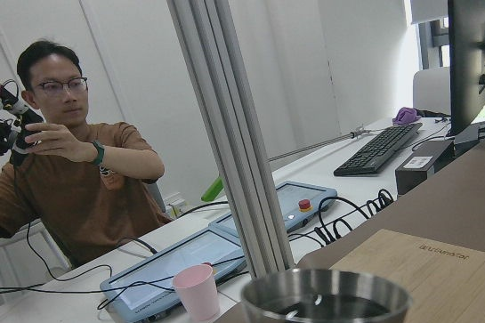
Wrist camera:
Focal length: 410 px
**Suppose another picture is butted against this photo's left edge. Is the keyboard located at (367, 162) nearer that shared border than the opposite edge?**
no

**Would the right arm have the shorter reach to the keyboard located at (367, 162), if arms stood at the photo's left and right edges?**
yes

